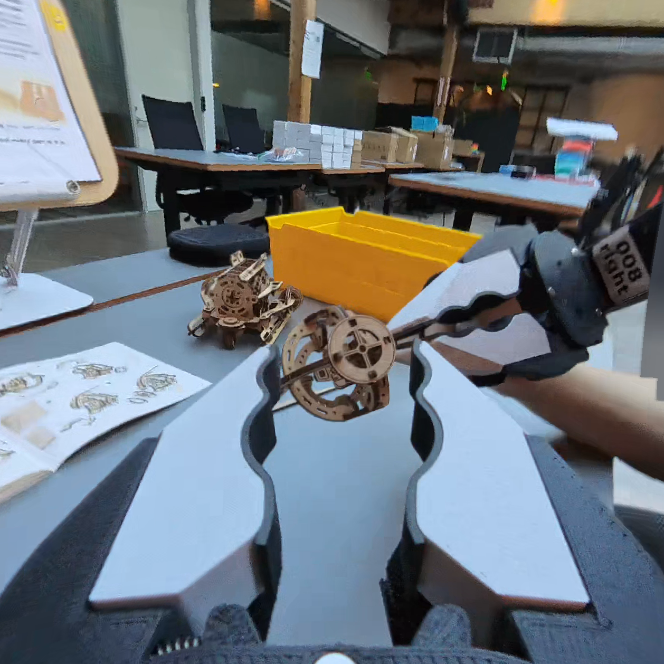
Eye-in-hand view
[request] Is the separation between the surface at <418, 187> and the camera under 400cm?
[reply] Yep.
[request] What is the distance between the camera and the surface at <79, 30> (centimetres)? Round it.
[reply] Approximately 415cm.
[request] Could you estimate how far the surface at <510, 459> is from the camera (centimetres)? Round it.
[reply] Approximately 8cm.
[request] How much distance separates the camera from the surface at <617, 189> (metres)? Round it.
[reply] Approximately 1.61m.
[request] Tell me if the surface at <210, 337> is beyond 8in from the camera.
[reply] Yep.
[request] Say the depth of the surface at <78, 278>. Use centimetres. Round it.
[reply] Approximately 64cm.
